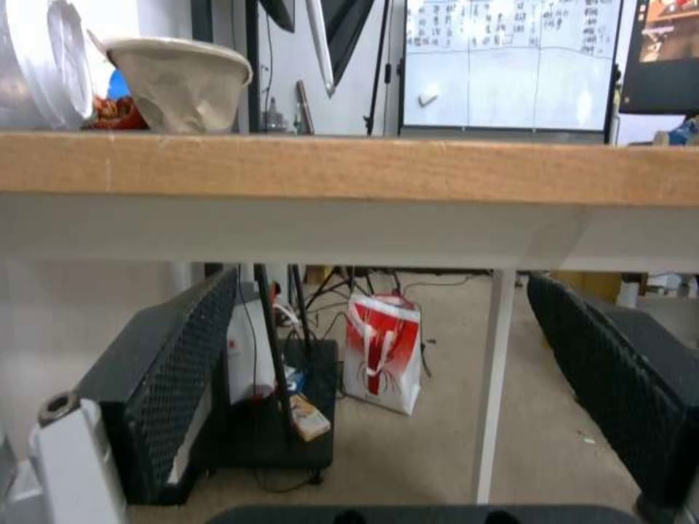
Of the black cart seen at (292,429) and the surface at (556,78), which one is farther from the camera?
The surface at (556,78) is deeper.
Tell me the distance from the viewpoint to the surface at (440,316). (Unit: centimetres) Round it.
Around 226 cm.
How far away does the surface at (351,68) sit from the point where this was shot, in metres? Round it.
Somewhere near 2.69 m.
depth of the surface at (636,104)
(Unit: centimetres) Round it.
I'd say 114 cm.
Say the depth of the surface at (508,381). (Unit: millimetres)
1602 mm from the camera.
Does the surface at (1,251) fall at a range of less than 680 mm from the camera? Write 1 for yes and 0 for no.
1
